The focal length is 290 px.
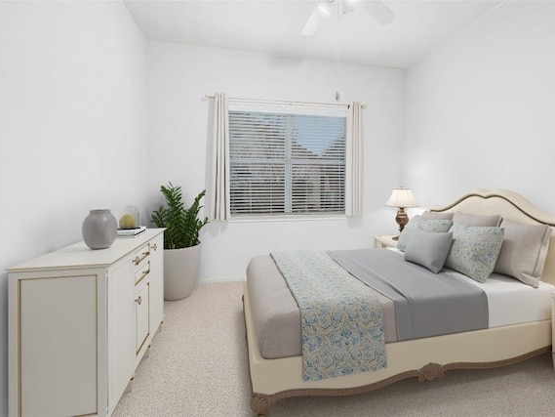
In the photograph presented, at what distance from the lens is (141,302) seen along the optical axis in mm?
2040

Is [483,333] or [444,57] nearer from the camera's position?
[483,333]

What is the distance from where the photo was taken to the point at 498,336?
1.86 m

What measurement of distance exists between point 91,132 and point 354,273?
90.8 inches

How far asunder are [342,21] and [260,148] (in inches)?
70.0

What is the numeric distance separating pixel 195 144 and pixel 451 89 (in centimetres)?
318

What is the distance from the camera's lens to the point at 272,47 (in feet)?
12.2

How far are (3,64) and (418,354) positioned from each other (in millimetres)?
2678

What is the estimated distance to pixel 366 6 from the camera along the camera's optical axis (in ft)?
7.30

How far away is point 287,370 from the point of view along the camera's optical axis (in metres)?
1.57

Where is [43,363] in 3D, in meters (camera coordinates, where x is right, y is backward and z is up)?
(-1.10, -1.45, -0.73)

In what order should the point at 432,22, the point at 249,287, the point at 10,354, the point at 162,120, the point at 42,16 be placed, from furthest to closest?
the point at 162,120, the point at 432,22, the point at 249,287, the point at 42,16, the point at 10,354

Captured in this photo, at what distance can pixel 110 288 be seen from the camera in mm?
1536

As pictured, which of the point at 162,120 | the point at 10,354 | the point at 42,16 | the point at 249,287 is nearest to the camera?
the point at 10,354

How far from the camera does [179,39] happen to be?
3612mm

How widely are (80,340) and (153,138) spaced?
2.80 m

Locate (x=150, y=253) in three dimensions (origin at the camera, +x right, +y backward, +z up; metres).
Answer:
(-0.96, -2.28, -0.34)

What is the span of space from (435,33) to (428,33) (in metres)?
0.08

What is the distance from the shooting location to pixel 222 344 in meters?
2.43

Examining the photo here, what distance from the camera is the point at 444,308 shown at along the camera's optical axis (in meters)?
1.79

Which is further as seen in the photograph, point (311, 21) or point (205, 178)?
point (205, 178)

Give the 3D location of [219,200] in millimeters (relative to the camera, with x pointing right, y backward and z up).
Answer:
(-738, -3847, 101)
